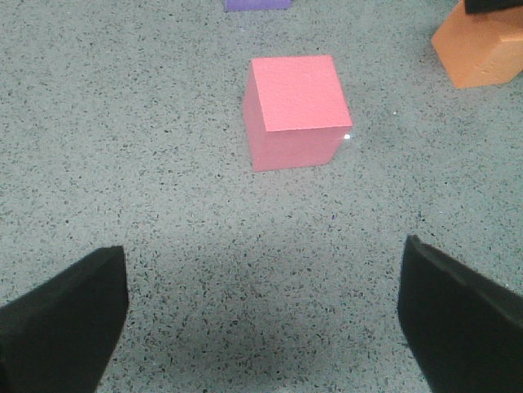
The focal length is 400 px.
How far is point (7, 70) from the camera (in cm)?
30.8
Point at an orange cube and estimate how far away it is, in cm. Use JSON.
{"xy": [478, 47], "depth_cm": 34.0}
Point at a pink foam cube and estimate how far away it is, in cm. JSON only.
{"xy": [297, 116], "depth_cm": 26.0}
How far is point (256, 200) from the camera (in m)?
0.293
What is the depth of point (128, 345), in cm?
24.2
